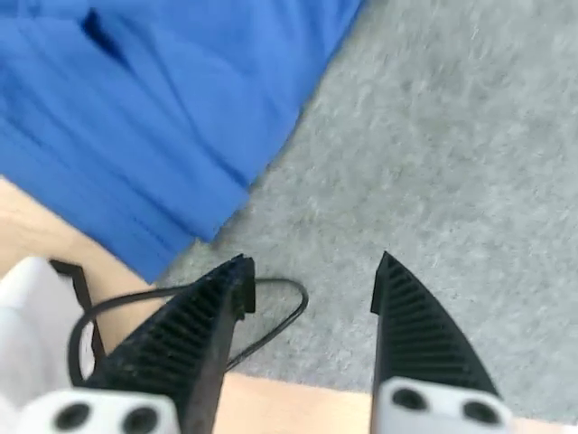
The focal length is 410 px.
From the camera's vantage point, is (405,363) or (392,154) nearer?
(405,363)

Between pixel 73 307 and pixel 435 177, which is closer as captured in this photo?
pixel 73 307

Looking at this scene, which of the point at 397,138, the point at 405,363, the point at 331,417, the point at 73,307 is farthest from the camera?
the point at 331,417

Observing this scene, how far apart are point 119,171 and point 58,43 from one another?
0.055 m

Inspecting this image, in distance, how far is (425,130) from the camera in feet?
0.725

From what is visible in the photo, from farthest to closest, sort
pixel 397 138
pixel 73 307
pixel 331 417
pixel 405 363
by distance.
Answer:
pixel 331 417
pixel 397 138
pixel 73 307
pixel 405 363

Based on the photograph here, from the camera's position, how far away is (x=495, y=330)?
282mm

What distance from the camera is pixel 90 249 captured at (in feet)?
0.628

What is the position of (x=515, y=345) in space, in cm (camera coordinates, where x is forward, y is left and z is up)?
(29.3, -16.5, -9.5)

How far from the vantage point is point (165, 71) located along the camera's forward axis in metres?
0.178

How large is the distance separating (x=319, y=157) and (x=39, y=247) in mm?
137

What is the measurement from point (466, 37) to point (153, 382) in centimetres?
21.8

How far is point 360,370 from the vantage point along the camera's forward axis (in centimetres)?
25.5

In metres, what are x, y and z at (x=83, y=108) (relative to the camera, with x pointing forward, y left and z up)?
(0.172, 0.084, 0.043)

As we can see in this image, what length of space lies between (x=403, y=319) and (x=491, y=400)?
1.10 inches

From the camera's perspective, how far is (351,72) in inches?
7.79

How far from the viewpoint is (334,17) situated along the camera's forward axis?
0.187m

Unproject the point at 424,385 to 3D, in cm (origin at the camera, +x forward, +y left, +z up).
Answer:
(7.7, -2.6, -3.3)

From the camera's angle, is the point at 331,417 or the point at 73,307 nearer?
the point at 73,307

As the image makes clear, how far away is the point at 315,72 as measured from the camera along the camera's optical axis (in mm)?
193

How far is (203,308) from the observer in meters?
0.106

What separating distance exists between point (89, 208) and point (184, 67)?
2.97 inches

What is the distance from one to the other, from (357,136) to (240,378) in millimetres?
149
